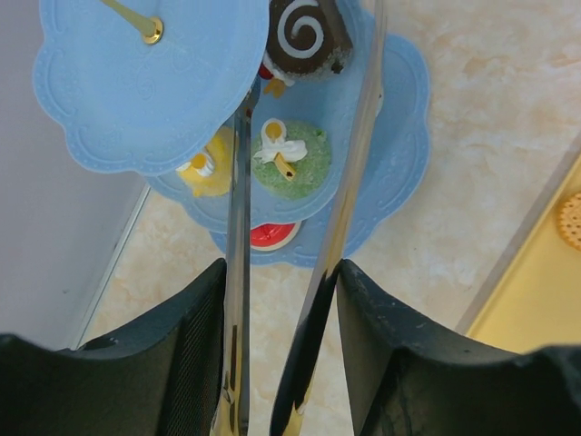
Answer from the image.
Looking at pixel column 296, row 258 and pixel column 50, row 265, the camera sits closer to pixel column 296, row 258.
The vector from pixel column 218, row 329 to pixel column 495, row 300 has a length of 26.5 centimetres.
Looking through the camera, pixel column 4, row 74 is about 32.9 centimetres away.
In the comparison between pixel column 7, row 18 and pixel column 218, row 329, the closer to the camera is pixel column 218, row 329.
